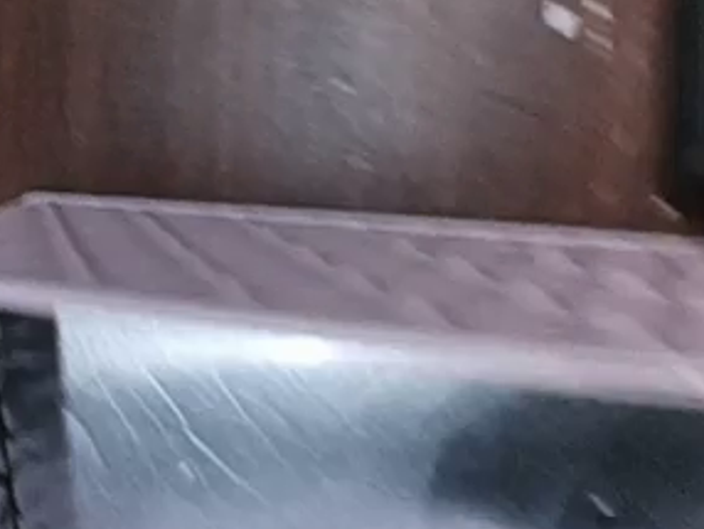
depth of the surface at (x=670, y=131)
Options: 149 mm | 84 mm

84 mm

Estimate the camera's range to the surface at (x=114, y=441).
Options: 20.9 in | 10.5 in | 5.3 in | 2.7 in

5.3 in

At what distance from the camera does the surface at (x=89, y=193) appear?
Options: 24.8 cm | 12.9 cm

12.9 cm

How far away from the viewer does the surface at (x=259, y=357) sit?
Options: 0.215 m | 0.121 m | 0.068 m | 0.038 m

0.121 m

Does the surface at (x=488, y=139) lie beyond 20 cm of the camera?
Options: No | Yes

No

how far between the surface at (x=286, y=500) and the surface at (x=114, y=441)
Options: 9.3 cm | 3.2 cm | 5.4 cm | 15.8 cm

3.2 cm

